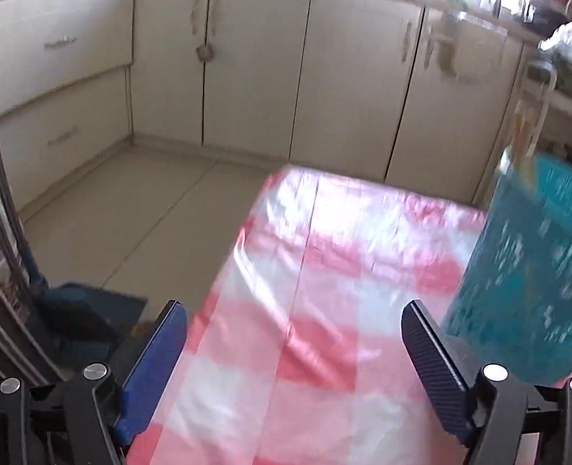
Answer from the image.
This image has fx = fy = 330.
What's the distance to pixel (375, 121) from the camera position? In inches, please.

About 41 in from the camera.

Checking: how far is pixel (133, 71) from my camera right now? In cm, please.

I'd say 113 cm.

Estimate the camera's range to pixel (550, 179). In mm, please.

Somewhere near 174 mm.

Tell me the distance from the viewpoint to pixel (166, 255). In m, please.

Estimated at 0.87 m.

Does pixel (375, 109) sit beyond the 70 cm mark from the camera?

Yes.

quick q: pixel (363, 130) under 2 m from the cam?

Yes.

